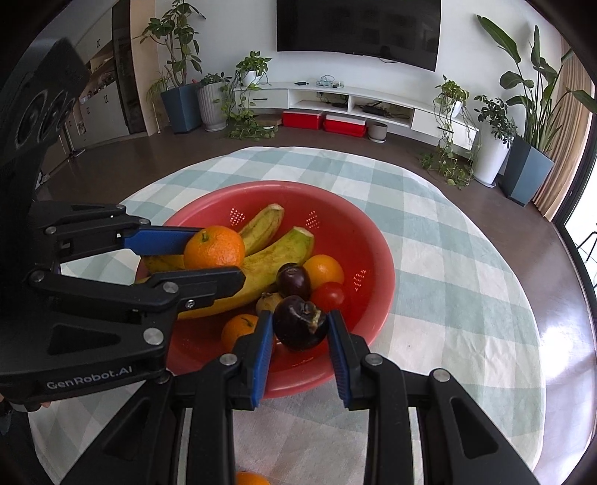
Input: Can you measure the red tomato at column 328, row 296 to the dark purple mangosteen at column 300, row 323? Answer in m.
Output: 0.049 m.
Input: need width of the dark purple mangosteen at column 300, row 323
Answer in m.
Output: 0.029 m.
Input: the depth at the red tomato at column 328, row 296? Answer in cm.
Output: 15.4 cm.
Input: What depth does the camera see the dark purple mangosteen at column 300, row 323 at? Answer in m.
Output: 0.109 m.
